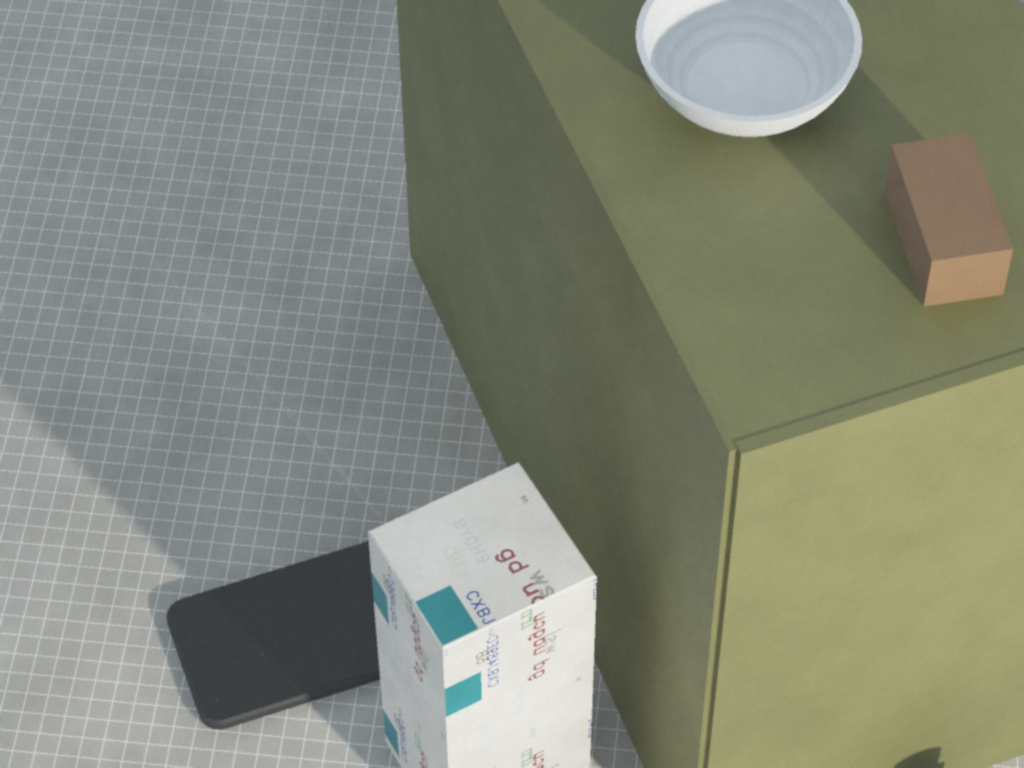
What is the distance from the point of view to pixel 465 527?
1233 mm

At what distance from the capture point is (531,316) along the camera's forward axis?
132.2 centimetres

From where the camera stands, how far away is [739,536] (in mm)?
1113

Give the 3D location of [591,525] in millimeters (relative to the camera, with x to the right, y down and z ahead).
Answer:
(37, 67, 1330)

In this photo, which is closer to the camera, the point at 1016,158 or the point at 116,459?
the point at 1016,158

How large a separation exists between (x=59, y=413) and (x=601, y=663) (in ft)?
1.07

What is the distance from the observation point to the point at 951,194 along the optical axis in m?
1.10

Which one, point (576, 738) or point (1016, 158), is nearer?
point (1016, 158)

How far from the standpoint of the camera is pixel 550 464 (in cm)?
137.7

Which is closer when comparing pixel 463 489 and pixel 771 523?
pixel 771 523

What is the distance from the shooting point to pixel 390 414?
150.2cm

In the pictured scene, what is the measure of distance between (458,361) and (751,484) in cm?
45.6

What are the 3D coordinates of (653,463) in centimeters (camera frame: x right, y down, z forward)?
(5.9, 3.3, 118.3)

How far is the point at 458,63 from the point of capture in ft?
4.31

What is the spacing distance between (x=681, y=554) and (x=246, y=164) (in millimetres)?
516

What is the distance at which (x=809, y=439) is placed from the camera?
1075 millimetres

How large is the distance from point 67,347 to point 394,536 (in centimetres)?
36.4
